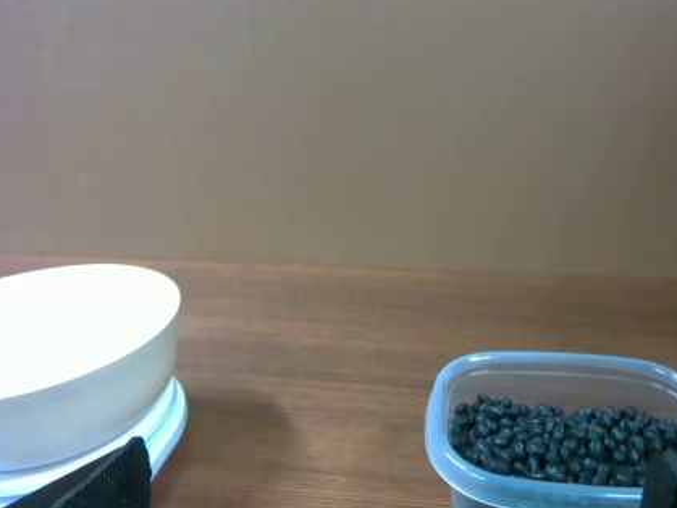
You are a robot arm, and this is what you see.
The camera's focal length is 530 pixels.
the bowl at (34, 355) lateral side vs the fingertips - Left
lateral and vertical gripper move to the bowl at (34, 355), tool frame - Left by 27 cm; down by 13 cm
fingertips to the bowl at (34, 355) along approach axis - 25 cm
